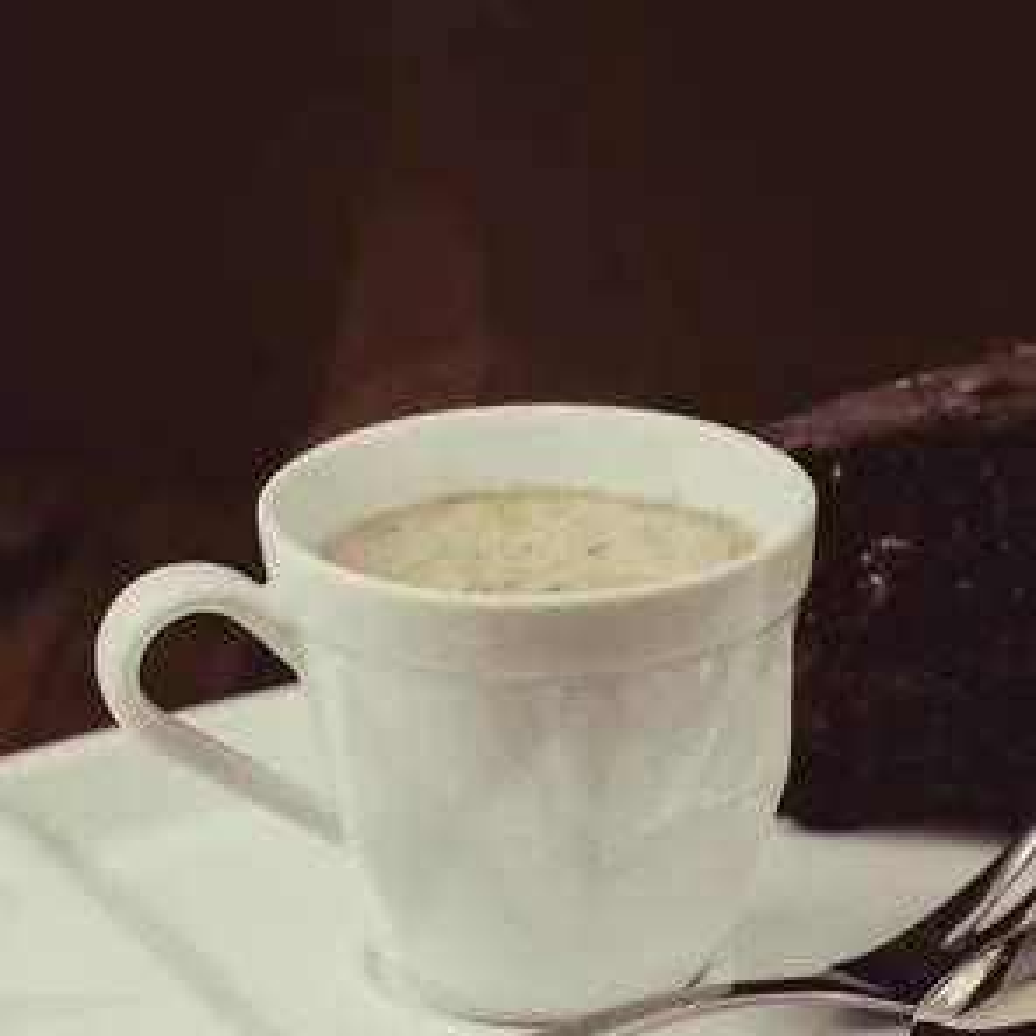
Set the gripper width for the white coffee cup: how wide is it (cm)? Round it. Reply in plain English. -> Close to 7 cm.
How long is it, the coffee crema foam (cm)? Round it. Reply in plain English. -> It comes to about 5 cm.
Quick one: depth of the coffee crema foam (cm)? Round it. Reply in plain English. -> Estimated at 52 cm.
